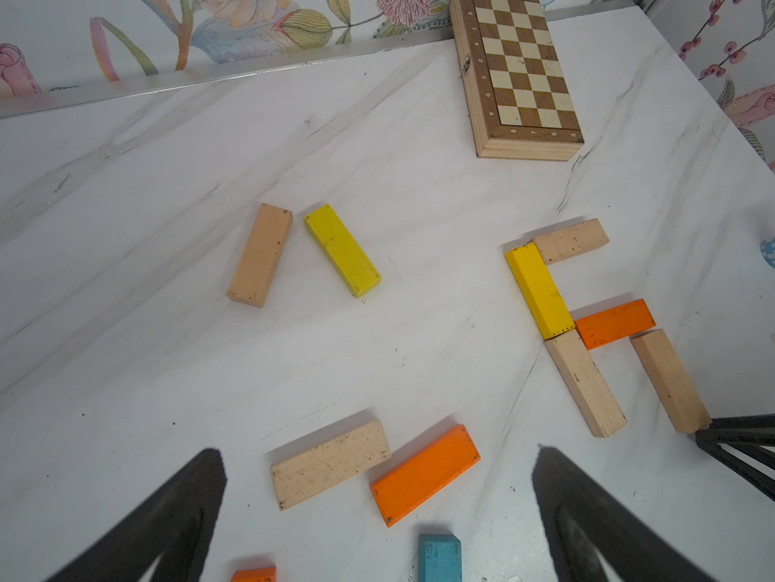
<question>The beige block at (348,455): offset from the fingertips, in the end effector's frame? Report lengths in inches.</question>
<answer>left 1.0 in, then down 5.4 in, then forward 4.2 in</answer>
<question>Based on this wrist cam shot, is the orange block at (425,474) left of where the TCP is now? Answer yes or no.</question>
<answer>no</answer>
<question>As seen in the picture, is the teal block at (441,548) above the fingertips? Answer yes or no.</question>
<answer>no</answer>
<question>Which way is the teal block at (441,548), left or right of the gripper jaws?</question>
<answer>right</answer>
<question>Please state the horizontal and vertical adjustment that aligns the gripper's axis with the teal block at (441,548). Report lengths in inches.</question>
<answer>right 1.8 in, then down 7.3 in</answer>
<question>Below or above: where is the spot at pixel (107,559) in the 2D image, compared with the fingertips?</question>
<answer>below</answer>
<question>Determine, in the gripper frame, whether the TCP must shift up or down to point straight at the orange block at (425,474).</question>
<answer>down</answer>
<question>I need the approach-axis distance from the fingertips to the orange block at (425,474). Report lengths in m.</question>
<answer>0.103 m</answer>
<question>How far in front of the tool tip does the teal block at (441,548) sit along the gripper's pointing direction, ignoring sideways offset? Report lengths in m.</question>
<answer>0.070 m</answer>
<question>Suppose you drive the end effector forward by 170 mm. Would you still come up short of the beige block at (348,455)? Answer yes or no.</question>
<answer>no</answer>
